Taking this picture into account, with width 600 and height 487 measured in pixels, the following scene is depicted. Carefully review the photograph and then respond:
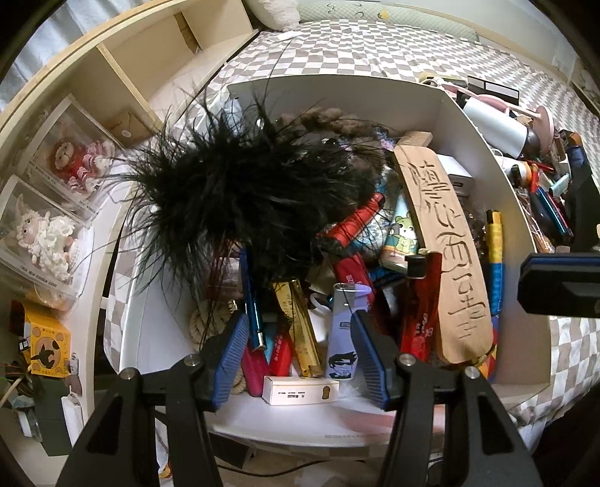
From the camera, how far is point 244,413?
10.8cm

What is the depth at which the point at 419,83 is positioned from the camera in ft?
0.58

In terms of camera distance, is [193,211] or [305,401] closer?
[193,211]

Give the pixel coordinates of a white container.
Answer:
[337,87]

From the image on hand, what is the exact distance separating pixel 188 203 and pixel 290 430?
4.40 inches

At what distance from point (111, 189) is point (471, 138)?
0.53 meters

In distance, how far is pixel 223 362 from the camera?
7.6 cm

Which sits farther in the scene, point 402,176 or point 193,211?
point 402,176

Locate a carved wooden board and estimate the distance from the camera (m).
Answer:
(446,255), 0.124 m

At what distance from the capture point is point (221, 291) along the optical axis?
0.561ft

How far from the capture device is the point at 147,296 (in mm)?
120

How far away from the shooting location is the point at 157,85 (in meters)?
0.48

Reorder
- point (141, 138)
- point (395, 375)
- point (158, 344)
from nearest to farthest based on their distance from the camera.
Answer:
point (395, 375) < point (158, 344) < point (141, 138)

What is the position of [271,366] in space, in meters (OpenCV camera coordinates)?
(-0.020, 0.083, 0.159)

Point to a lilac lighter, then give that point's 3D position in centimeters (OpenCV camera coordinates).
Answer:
[343,337], at (3.0, 5.2, 14.1)

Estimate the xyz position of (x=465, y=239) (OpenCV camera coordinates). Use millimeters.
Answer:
(113, -12, 125)

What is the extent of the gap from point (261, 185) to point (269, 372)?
132mm

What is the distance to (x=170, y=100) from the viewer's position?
40.7 cm

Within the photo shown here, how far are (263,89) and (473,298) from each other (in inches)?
10.97

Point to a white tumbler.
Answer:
(494,125)

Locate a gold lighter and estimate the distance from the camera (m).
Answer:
(300, 330), 0.147 m

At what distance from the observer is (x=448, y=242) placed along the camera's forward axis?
127mm

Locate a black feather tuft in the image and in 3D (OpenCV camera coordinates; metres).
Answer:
(233, 191), at (-0.027, -0.028, 0.092)
